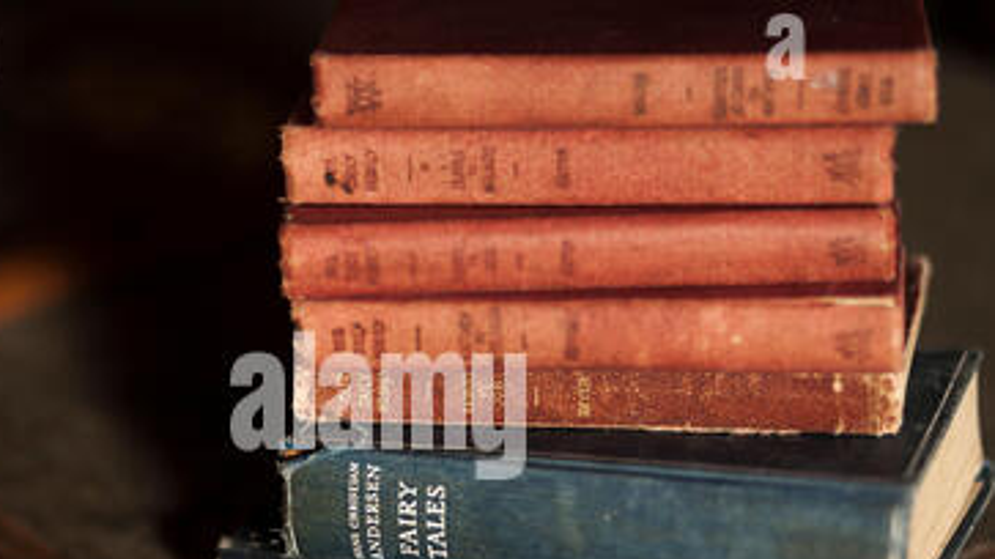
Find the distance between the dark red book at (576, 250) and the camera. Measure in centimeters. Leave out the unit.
63.9
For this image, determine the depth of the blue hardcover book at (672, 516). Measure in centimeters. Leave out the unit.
62.7
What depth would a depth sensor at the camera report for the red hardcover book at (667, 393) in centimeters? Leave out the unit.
65.0
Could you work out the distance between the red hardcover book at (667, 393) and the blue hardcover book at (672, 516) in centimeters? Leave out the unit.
4.1
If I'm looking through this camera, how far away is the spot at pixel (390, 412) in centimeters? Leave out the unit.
66.7
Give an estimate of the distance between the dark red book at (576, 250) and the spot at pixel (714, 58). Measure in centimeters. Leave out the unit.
6.4
